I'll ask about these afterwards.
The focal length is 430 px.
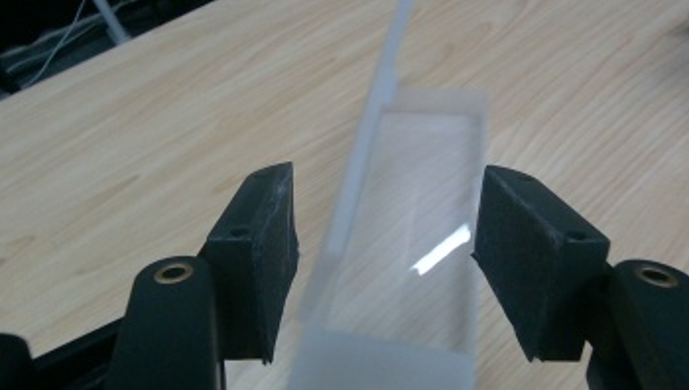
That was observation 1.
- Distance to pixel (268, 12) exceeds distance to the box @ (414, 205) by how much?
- about 6.7 inches
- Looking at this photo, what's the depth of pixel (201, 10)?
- about 17.3 inches
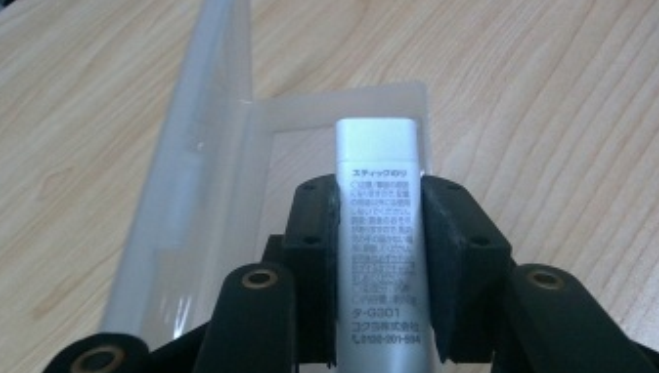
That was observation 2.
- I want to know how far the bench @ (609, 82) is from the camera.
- about 6.5 inches
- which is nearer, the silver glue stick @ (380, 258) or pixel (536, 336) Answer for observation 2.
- pixel (536, 336)
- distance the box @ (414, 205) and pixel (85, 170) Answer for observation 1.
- about 9.3 inches
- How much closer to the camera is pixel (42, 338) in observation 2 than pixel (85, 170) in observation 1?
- 5.5 inches
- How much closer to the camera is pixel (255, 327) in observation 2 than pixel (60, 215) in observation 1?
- 8.8 inches
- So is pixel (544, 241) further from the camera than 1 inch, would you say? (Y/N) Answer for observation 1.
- Y
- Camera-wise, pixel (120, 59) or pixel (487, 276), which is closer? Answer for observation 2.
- pixel (487, 276)
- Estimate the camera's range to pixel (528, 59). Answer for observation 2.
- about 7.1 inches
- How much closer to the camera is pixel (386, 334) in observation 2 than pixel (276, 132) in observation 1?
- 8.6 inches
